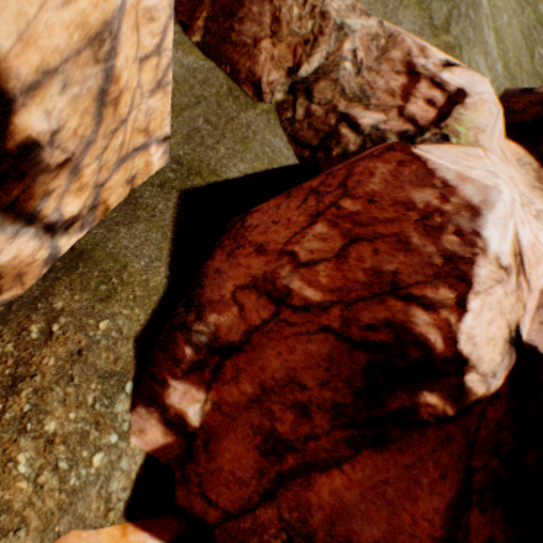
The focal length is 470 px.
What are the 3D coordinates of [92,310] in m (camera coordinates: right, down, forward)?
(-3.18, 0.69, 7.88)

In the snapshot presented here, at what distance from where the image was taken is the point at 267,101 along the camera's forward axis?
11812 millimetres

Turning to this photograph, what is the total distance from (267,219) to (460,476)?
17.2 ft

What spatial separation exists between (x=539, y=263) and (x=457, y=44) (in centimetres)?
982

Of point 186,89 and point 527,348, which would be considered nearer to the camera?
point 527,348

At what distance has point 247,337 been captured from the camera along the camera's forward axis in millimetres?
7632

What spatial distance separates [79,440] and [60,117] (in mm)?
4636

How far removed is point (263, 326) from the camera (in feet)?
25.2

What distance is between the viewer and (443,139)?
11.6m

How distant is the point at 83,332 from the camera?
760 centimetres

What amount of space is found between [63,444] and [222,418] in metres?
2.45

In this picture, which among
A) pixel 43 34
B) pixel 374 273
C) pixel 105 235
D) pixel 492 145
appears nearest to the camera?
pixel 43 34

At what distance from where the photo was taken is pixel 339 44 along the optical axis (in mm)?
12067

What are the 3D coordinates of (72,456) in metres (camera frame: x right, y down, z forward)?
(-2.99, 2.76, 6.58)

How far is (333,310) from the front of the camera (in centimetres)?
740

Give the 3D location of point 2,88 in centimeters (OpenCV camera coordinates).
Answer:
(-270, -183, 437)

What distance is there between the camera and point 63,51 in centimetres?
494

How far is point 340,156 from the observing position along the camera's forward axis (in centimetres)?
1143

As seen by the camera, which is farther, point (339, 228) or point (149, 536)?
point (339, 228)

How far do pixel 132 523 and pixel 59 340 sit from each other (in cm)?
308

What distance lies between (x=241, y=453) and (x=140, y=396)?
6.04ft

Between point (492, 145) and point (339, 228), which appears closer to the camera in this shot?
point (339, 228)

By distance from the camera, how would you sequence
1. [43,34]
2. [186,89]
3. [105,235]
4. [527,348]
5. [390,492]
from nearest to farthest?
[43,34] → [390,492] → [527,348] → [105,235] → [186,89]
